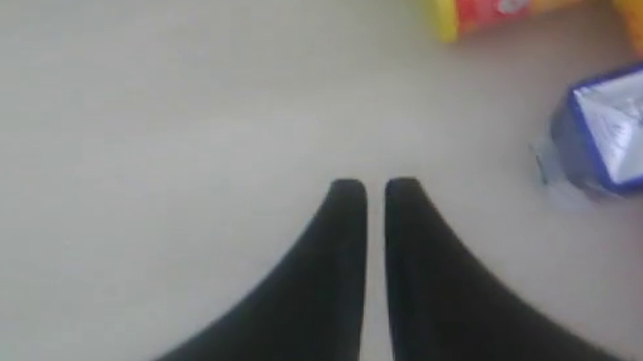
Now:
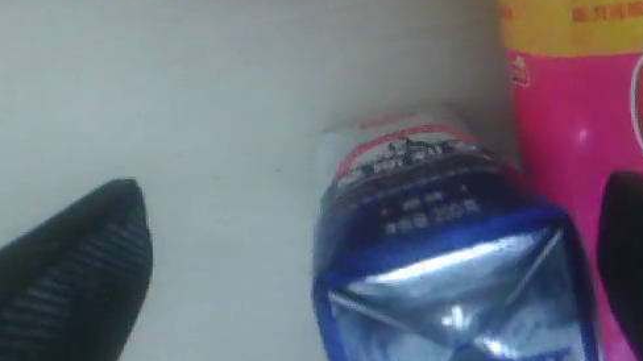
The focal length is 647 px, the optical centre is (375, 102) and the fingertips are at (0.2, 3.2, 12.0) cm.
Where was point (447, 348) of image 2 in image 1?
[633, 119]
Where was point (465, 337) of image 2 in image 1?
[641, 116]
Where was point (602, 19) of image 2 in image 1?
out of view
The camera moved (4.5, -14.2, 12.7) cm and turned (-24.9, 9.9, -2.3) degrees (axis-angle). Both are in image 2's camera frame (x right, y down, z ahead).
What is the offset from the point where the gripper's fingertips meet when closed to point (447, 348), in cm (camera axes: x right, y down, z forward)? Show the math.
Same point in image 1: (633, 119)
Lens distortion: small
Corrected for the turn = (633, 119) rotated by (24.9, -9.9, 2.3) degrees = (530, -162)
Parallax in y = -162 − 348 = -510 px
Pixels from centre = -162 − 102 = -264 px
Depth = (focal length × move down − pixels from centre × move ahead) / parallax = (647 × (-14.2) − (-264) × 12.7) / (-510) = (-9187.4 − (-3352.8)) / (-510) = -5834.6 / (-510) = 11.4 cm
Right of the camera = (x − centre x) × depth / focal length = (447 − 375) × 11.4 / 647 = 1.3 cm
Down from the camera = (y − centre y) × depth / focal length = (348 − 102) × 11.4 / 647 = 4.3 cm
From the fingertips = (right, down, depth) − fingertips = (1.3, 4.3, 11.4) − (0.2, 3.2, 12.0) = (1.1, 1.1, -0.6) cm
If I closed now, would that point be between the fingertips? yes
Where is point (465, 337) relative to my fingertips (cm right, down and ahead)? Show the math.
Same point in image 1: (641, 116)
Lens distortion: small
Corrected for the turn = (641, 116) rotated by (24.9, -9.9, 2.3) degrees = (538, -165)
Parallax in y = -165 − 337 = -502 px
Pixels from centre = -165 − 102 = -267 px
Depth = (focal length × move down − pixels from centre × move ahead) / parallax = (647 × (-14.2) − (-267) × 12.7) / (-502) = (-9187.4 − (-3390.9)) / (-502) = -5796.5 / (-502) = 11.5 cm
Right of the camera = (x − centre x) × depth / focal length = (465 − 375) × 11.5 / 647 = 1.6 cm
Down from the camera = (y − centre y) × depth / focal length = (337 − 102) × 11.5 / 647 = 4.2 cm
From the fingertips = (right, down, depth) − fingertips = (1.6, 4.2, 11.5) − (0.2, 3.2, 12.0) = (1.4, 1.0, -0.5) cm
If I closed now, would that point be between the fingertips? yes
